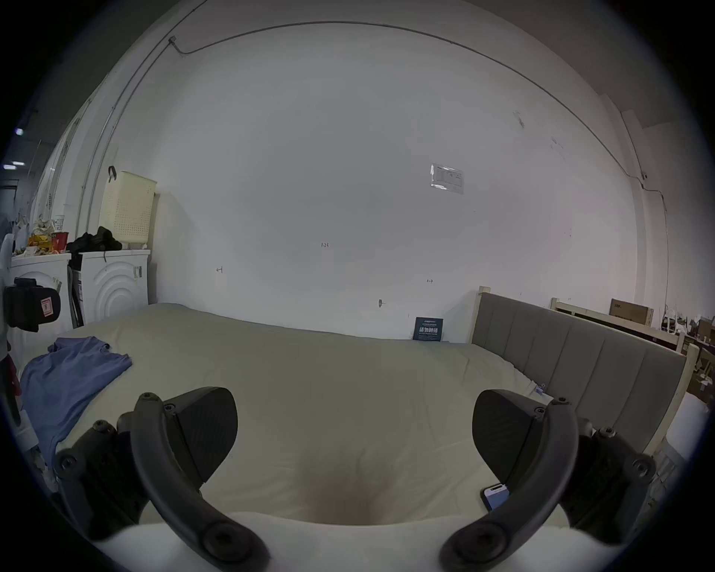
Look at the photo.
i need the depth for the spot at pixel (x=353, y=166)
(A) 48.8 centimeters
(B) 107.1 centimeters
B
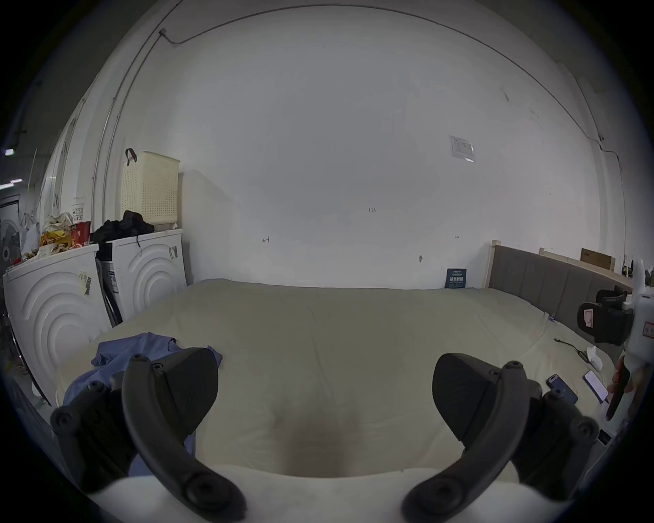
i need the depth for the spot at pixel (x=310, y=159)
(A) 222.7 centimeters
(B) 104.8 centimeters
B
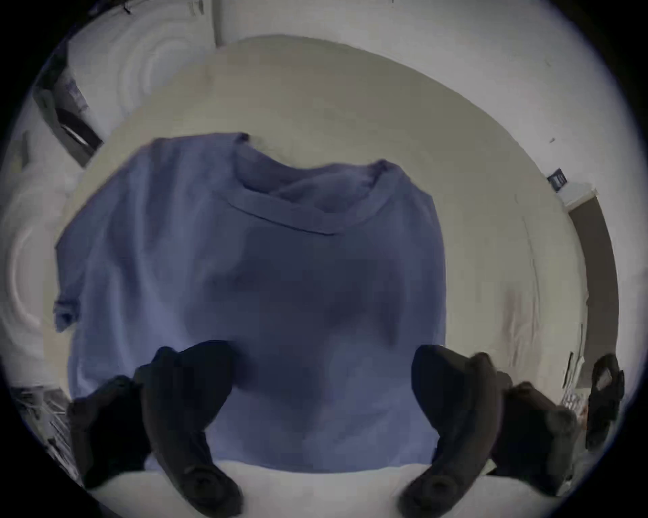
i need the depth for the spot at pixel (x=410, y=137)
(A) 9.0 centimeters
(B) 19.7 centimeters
B
